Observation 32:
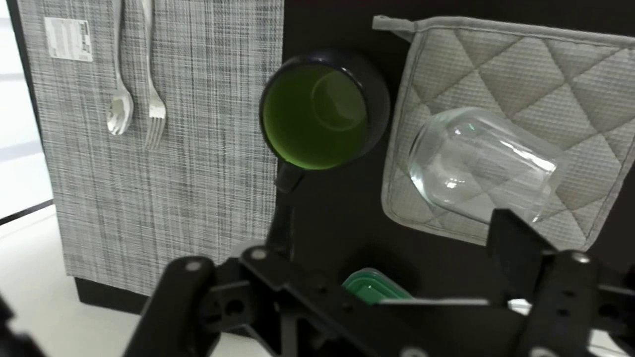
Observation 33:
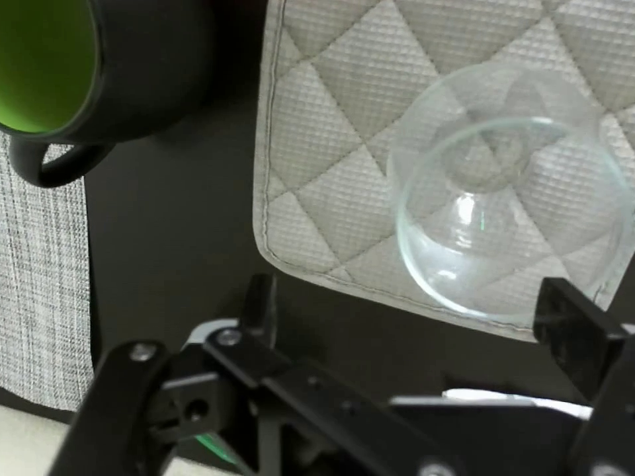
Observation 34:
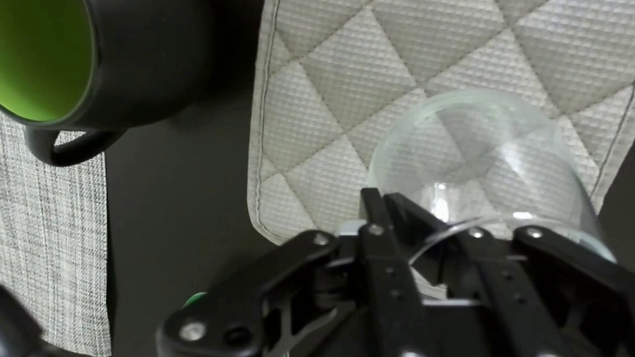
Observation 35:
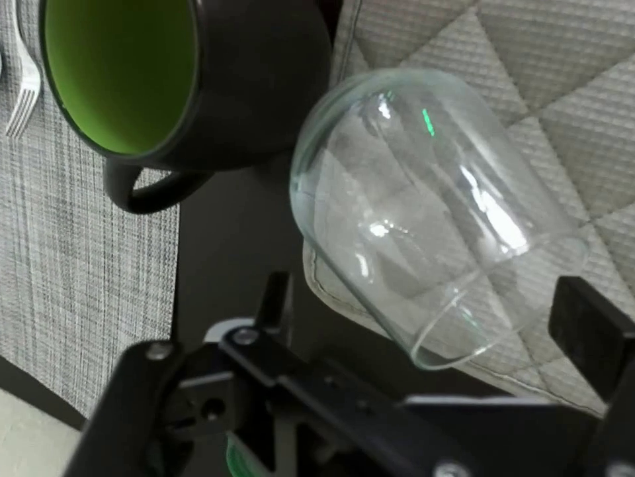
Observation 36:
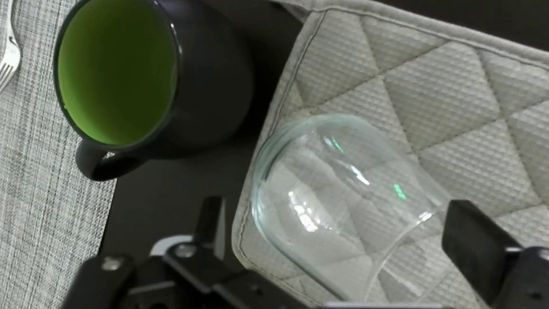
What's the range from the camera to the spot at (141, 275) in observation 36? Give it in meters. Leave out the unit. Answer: 0.110
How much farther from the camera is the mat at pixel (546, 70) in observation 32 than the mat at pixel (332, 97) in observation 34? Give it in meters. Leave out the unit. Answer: 0.070
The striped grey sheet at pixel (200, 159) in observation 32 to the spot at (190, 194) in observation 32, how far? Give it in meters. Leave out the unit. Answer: 0.051
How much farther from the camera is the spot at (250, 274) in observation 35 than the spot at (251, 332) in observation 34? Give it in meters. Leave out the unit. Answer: 0.231
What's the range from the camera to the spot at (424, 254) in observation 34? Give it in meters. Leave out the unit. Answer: 0.132
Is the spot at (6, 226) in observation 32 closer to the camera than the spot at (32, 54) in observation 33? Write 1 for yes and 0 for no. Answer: 0
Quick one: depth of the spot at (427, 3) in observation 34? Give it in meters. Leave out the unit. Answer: 0.210
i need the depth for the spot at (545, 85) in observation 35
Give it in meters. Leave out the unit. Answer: 0.208
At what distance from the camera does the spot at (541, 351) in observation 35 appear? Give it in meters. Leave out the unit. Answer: 0.236
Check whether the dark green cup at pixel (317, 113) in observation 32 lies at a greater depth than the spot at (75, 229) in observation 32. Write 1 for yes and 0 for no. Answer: 0
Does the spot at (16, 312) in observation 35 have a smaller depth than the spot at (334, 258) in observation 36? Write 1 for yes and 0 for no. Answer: 0
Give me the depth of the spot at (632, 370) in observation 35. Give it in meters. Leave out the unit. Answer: 0.097
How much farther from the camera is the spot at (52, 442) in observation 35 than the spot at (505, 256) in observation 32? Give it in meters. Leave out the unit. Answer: 0.319
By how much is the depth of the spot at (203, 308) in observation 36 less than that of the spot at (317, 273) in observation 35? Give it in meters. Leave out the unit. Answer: 0.189
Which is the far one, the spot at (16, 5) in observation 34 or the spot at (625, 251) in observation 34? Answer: spot at (625, 251) in observation 34
